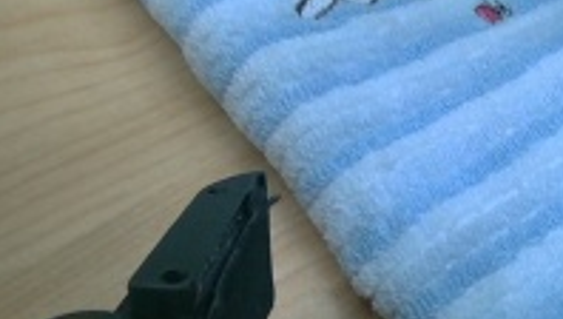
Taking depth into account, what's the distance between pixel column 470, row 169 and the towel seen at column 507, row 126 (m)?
0.018 m

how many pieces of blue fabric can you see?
There is one piece of blue fabric.

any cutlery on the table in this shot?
No, there's no cutlery in view.

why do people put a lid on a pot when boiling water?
The lid traps heat, so the water boils faster.

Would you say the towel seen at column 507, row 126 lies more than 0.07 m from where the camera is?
Yes

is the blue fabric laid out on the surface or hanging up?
It's laid out on the surface.

